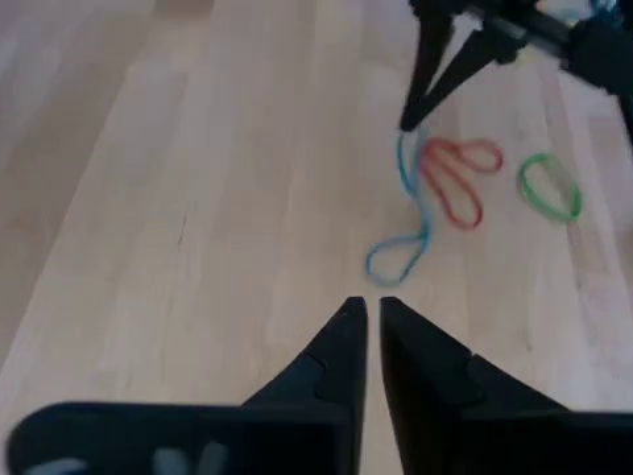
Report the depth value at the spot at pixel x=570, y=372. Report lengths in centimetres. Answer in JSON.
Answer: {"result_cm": 30.0}
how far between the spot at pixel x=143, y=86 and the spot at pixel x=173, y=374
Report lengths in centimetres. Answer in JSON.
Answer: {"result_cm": 22.1}
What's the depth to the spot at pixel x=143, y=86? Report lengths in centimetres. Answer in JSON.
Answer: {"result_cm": 33.4}
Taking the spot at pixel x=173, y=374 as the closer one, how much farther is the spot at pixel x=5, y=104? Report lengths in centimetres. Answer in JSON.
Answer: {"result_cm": 5.4}
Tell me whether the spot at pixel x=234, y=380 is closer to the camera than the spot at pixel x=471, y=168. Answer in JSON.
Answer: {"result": true}
